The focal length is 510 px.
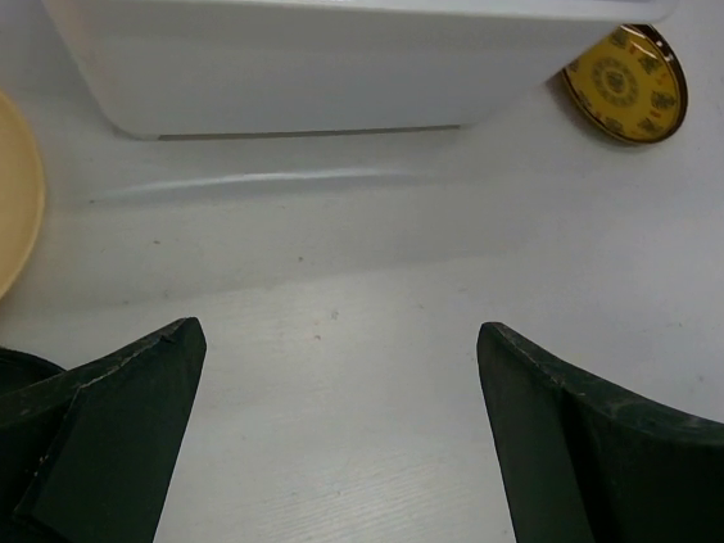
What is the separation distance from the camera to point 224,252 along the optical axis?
0.333 metres

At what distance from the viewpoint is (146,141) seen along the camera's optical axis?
336mm

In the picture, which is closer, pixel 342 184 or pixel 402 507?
pixel 402 507

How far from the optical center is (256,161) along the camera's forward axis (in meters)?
0.357

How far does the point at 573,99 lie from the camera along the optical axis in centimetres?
45.6

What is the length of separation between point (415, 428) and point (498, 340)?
233 mm

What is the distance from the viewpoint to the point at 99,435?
9.2 centimetres

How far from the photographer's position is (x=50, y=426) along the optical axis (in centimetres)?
7.7

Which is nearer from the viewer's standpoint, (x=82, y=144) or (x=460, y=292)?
(x=82, y=144)

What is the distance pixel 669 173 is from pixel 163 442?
1.698 feet

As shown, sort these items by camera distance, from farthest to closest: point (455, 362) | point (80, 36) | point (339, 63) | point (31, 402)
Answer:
1. point (455, 362)
2. point (339, 63)
3. point (80, 36)
4. point (31, 402)

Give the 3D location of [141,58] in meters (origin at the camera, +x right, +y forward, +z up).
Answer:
(-0.101, 0.230, 0.098)

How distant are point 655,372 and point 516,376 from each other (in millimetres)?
376

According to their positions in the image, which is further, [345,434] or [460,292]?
[460,292]

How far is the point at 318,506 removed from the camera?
1.023 ft

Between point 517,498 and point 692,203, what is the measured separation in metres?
0.481

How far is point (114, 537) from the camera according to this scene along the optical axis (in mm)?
97

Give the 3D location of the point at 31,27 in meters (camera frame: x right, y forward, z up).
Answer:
(-0.220, 0.330, 0.162)

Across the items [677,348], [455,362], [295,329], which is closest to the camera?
[295,329]

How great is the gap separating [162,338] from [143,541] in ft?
0.149

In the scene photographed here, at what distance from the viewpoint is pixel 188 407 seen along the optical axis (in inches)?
5.44

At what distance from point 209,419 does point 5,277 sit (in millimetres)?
139

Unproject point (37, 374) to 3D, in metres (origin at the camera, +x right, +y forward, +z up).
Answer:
(-0.177, 0.269, -0.056)
